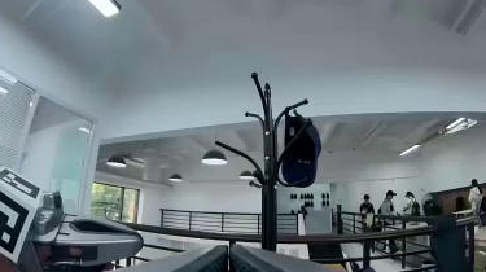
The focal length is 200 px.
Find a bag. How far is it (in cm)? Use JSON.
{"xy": [298, 152], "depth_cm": 70.2}
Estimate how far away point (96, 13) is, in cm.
193.7
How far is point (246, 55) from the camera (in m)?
2.32
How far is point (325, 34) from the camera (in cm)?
209.4
